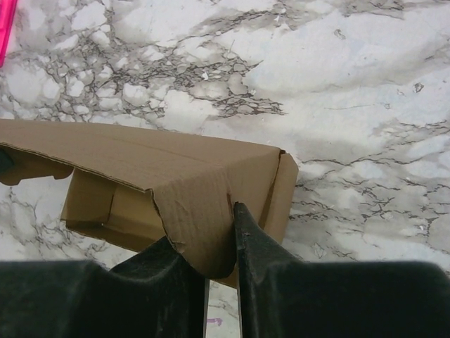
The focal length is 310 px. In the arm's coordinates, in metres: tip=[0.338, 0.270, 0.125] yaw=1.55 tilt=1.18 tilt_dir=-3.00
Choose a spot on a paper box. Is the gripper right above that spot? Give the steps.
Paper box: pixel (159, 183)
Where the gripper would land: (222, 209)
Offset right in the image ≈ 0.008 m (measured in the arm's xy plane; from this camera angle, the point appears left of the landing spot)
Offset up in the image ≈ -0.001 m
Image right, in the arm's axes = (cos(yaw), sin(yaw)) = (cos(1.55), sin(1.55)) = (0.021, 1.000)
Image up, in the arm's axes = (-sin(yaw), cos(yaw)) = (-1.000, 0.021)
Move = offset right × image right + offset up × image up = 0.008 × (0.021, 1.000) + (-0.001) × (-1.000, 0.021) = (0.001, 0.008) m
Goal = tip + move = (0.338, 0.270) + (0.001, 0.008) = (0.339, 0.278) m
Distance to move = √(0.001² + 0.008²) = 0.008 m
Lined up (within 0.02 m)? 0.008 < 0.02, so yes
